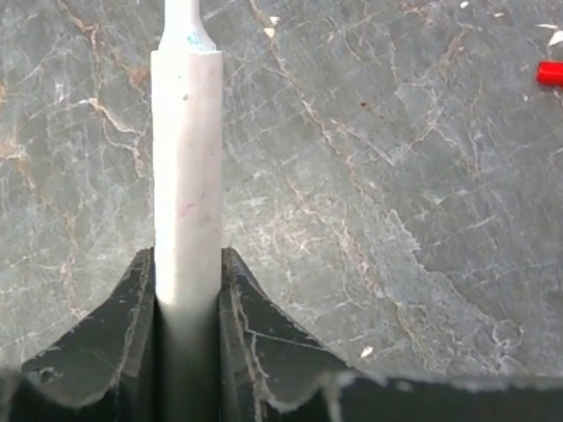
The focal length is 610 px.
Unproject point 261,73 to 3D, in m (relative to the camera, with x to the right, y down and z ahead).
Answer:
(-0.010, -0.068, 0.301)

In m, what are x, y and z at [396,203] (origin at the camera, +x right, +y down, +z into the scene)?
(0.048, -0.003, 0.269)

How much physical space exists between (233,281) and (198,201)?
0.02m

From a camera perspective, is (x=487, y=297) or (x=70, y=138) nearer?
(x=487, y=297)

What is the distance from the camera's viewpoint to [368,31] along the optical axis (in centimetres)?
29.7

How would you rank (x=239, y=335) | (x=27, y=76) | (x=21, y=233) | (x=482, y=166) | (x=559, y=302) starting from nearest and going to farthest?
(x=239, y=335), (x=559, y=302), (x=482, y=166), (x=21, y=233), (x=27, y=76)

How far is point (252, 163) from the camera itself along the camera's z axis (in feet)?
0.94

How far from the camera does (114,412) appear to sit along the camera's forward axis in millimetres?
56

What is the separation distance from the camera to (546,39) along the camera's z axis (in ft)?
0.91

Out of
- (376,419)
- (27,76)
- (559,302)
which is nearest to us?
(376,419)

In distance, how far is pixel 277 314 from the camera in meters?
0.10

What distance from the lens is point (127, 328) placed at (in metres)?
0.09

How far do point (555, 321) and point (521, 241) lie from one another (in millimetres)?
32

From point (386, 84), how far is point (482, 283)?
3.86 inches

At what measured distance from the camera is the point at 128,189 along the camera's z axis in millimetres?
296

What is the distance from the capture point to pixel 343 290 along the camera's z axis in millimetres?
262

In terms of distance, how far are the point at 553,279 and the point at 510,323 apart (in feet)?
0.08

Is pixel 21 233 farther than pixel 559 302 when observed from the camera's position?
Yes

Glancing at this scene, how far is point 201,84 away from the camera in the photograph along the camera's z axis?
0.10m

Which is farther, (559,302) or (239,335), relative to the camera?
(559,302)

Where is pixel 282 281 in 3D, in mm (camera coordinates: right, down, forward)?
(0, 30, 268)

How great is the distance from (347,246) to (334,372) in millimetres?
189

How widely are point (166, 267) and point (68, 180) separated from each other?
0.22 metres
